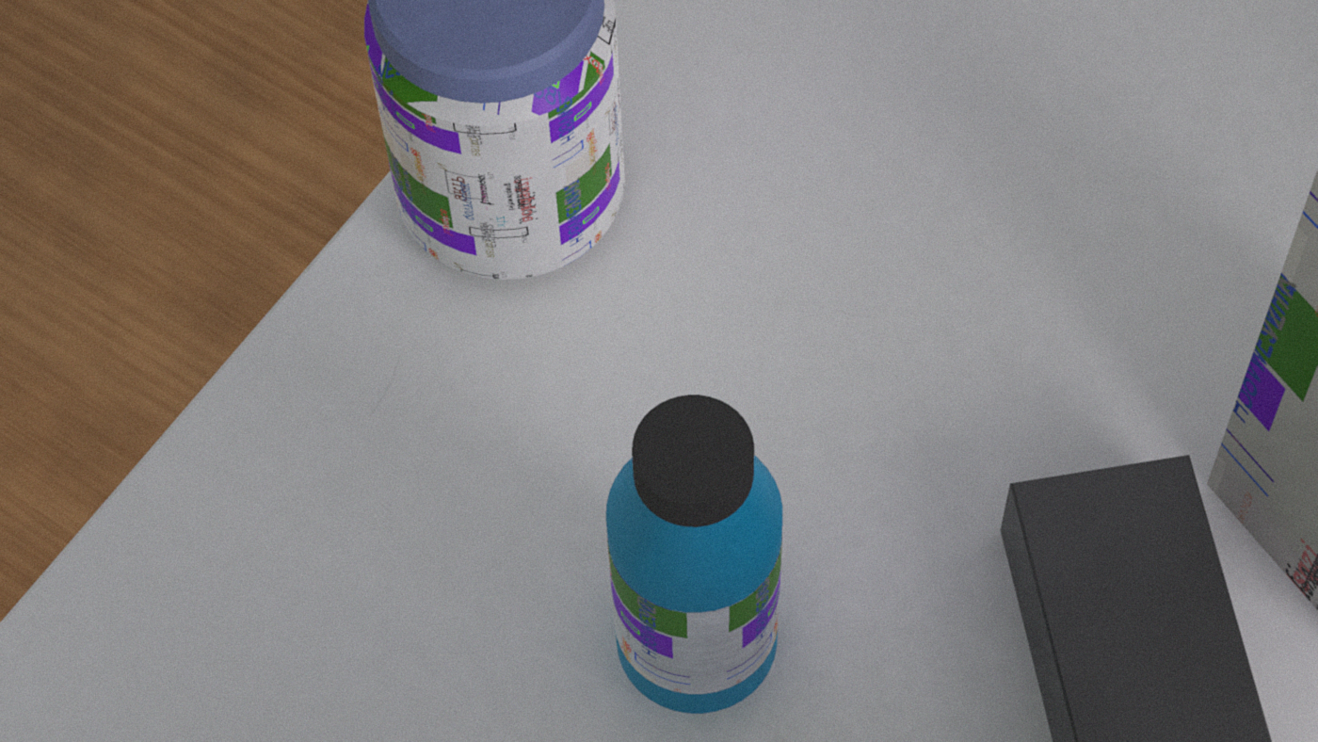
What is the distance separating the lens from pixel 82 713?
0.78 m

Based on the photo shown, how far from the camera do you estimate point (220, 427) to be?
0.82 m

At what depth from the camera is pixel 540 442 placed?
2.669 feet

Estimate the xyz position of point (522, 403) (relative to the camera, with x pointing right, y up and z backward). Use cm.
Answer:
(-4.0, -1.0, -82.0)

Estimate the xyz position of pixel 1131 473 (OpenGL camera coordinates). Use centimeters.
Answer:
(13.1, -2.8, -76.9)

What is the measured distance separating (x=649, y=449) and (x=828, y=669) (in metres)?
0.13

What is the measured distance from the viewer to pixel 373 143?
1.68m

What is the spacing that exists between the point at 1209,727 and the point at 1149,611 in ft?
0.12

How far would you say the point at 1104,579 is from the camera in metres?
0.75

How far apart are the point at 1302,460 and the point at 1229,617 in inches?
1.83

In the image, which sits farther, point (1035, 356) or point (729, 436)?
point (1035, 356)

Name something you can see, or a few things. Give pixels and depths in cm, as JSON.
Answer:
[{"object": "bottle", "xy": [695, 557], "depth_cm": 69.2}]

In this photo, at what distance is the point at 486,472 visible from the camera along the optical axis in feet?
2.65

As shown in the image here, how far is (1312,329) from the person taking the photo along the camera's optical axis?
0.70m

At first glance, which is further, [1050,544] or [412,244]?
[412,244]

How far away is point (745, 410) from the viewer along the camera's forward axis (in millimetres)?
817

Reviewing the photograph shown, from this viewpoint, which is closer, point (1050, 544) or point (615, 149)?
point (1050, 544)

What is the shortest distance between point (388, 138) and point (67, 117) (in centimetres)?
94.1
